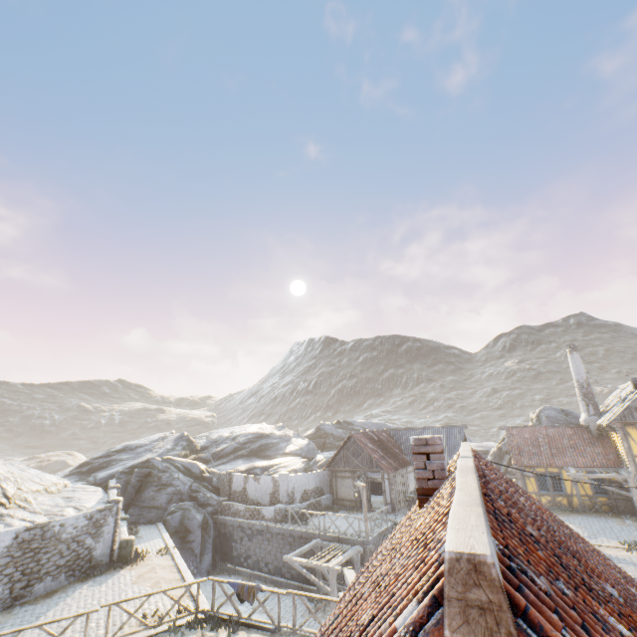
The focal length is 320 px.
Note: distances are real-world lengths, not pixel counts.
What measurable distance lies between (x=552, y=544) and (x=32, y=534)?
802 inches

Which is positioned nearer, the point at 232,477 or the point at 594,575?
the point at 594,575

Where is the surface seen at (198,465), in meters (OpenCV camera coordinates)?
(-11.31, 13.84, 30.03)

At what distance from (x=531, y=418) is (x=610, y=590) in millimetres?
37983

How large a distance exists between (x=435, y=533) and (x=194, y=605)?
15.4 metres

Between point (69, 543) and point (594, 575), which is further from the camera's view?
point (69, 543)

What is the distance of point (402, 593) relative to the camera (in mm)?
2025

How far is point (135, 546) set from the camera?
19.9 meters

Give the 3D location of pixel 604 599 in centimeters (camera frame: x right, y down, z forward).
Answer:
(237, 233, 264)

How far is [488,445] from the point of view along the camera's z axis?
4419 cm

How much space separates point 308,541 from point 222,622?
424 inches

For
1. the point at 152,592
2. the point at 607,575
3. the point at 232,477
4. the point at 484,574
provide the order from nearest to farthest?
the point at 484,574 < the point at 607,575 < the point at 152,592 < the point at 232,477

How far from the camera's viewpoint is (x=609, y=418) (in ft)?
68.4

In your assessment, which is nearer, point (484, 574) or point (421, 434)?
point (484, 574)

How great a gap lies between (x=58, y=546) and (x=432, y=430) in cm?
2780

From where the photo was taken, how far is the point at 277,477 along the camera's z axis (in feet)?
82.8

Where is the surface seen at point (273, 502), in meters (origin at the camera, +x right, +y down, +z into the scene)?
(-3.54, 14.35, 24.89)

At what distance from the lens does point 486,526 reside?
5.65ft

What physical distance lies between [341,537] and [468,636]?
22.4 m

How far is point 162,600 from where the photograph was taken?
13336mm

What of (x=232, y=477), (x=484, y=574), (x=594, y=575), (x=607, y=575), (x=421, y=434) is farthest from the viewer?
(x=421, y=434)

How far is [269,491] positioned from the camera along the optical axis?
25.3m

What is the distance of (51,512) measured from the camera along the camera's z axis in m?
19.9
